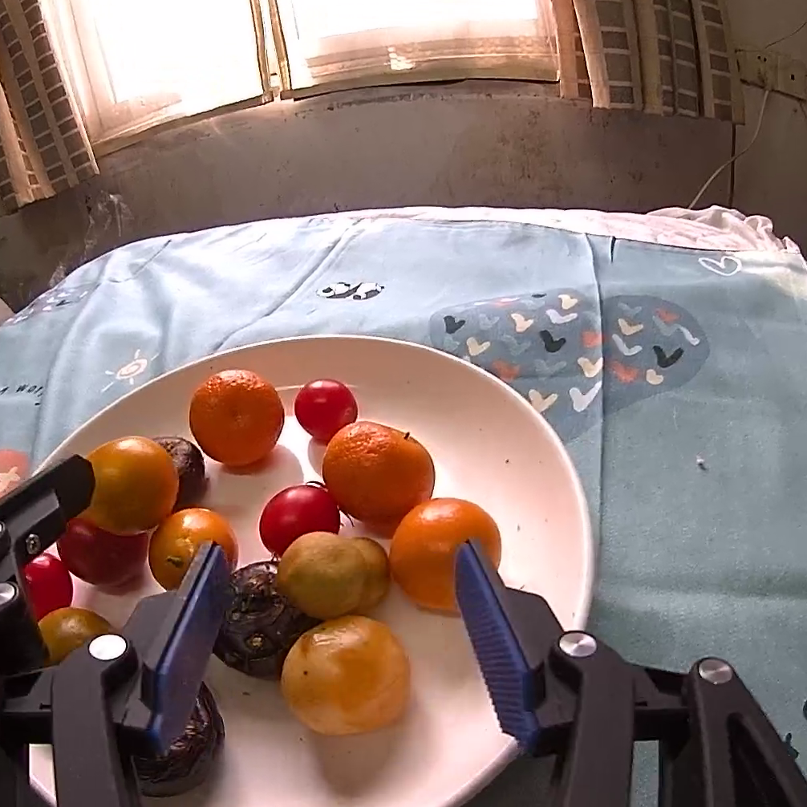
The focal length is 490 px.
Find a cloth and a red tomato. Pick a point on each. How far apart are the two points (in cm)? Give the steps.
Cloth: at (697, 399), depth ≈ 20.3 cm
Red tomato: at (322, 403), depth ≈ 23.5 cm
Difference across the image ≈ 18.8 cm
Depth difference = 23.5 - 20.3 = 3.2 cm
Distance = √(difference across the image² + depth difference²) = √(18.8² + 3.2²) = 19.1 cm
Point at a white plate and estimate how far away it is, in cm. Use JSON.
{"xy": [292, 798], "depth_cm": 11.9}
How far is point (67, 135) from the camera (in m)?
0.832
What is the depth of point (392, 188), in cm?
91.1
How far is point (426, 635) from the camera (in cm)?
16.0
